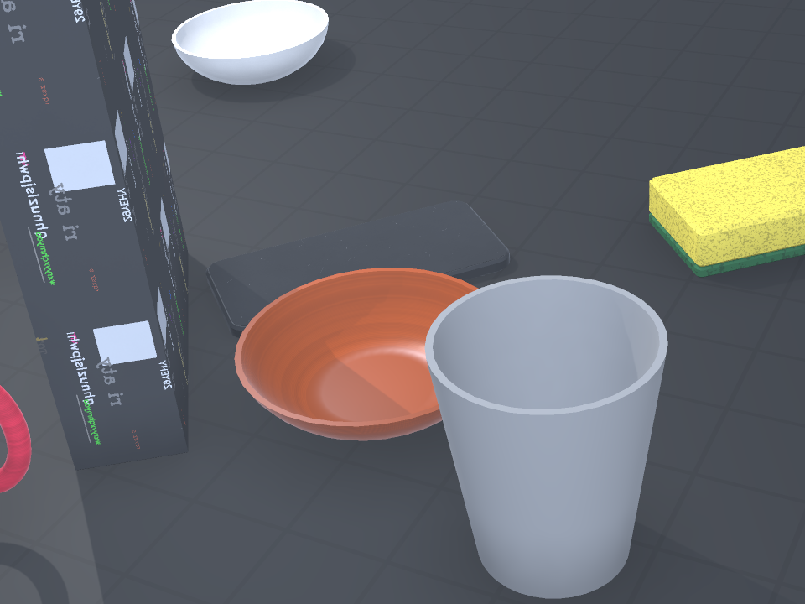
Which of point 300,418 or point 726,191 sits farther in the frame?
point 726,191

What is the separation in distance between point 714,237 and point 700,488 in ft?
0.565

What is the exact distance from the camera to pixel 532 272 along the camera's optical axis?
0.712 metres

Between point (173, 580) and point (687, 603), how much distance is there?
0.209 metres

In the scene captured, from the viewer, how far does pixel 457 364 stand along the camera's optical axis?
510 millimetres

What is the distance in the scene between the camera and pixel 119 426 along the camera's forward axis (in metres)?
0.594

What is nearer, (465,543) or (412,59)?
(465,543)

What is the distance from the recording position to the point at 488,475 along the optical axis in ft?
1.559

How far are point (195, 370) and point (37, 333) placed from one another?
117 mm

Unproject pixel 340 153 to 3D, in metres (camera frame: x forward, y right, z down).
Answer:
(0.857, -0.041, -0.098)

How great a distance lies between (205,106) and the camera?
942 millimetres

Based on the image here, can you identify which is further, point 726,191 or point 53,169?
point 726,191

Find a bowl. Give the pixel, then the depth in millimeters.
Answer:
[251, 38], 1020 millimeters

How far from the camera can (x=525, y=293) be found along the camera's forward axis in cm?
51.7

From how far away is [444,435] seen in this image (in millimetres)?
601

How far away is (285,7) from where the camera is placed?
3.332 ft

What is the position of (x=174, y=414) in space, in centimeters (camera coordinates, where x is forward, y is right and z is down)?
(59.5, -10.5, 5.2)

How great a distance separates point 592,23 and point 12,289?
0.501 metres
